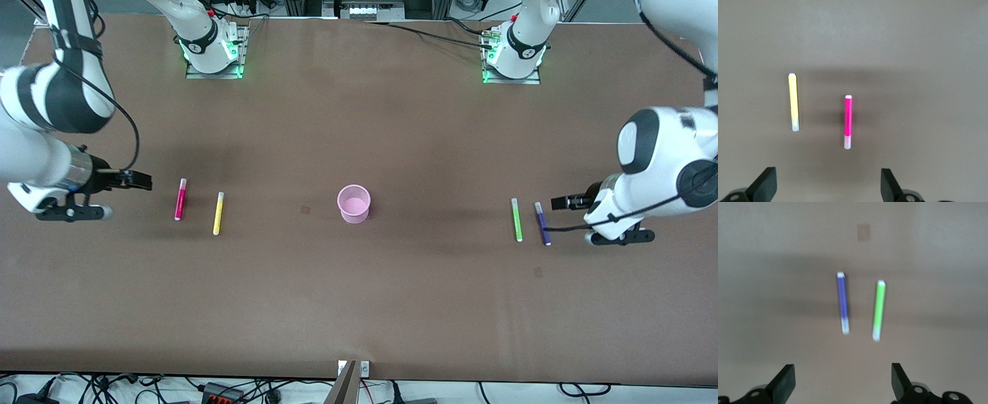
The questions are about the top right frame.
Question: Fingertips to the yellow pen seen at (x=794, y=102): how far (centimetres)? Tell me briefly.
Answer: The separation between the fingertips and the yellow pen seen at (x=794, y=102) measures 25.7 cm.

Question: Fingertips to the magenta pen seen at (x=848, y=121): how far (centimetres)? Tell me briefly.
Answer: The separation between the fingertips and the magenta pen seen at (x=848, y=121) measures 24.6 cm.

